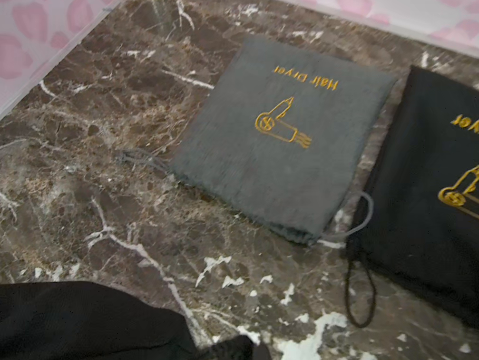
The width across the grey pouch at (276, 136) works out to 19.7 cm.
In this image, the depth of the grey pouch at (276, 136) is roughly 38.7 cm.
